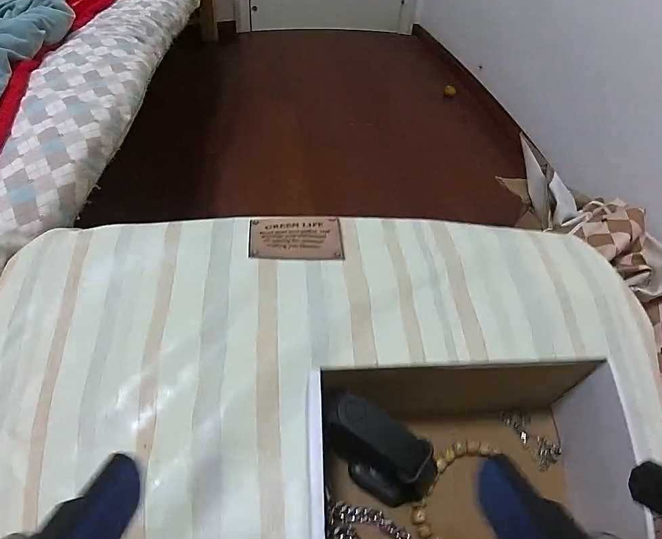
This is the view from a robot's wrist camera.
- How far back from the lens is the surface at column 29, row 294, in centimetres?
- Around 27.8 cm.
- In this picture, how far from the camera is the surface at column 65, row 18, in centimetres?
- Around 58.8 cm.
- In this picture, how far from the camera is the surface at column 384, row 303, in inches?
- Around 11.8 in.
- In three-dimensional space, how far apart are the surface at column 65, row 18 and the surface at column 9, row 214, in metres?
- Around 0.560 m.
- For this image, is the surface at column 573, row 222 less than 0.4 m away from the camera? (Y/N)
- N.
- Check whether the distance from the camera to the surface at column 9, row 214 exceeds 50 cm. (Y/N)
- N.
